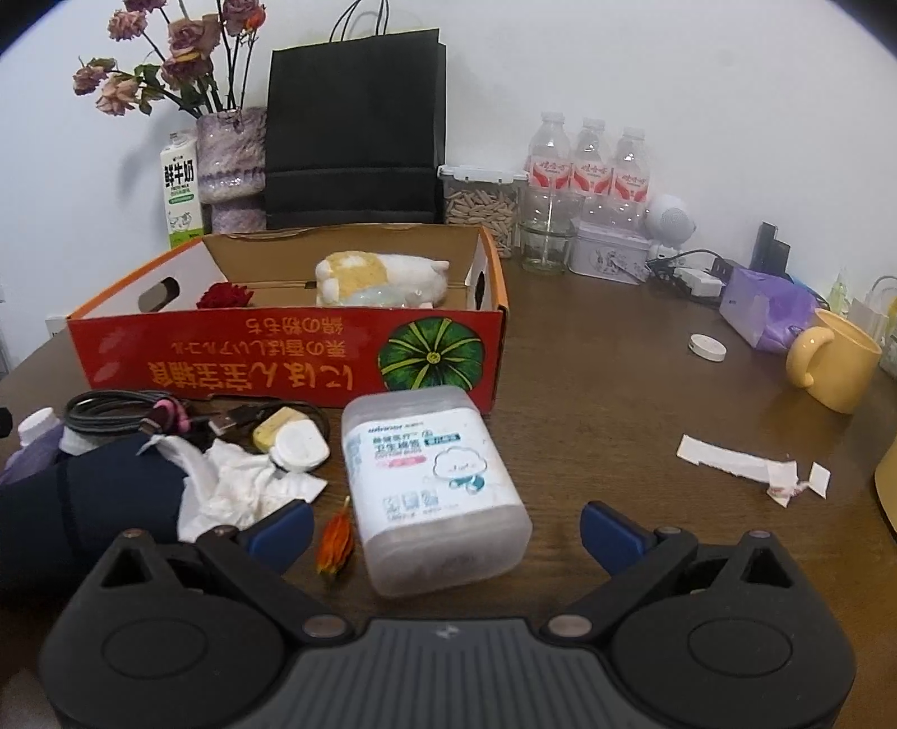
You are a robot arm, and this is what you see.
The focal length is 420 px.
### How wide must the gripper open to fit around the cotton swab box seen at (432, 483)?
2.4 in.

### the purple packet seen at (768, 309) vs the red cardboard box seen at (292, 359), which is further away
The purple packet.

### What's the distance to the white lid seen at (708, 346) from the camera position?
14.0 in.

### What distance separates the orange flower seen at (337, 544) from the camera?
6.5 in.

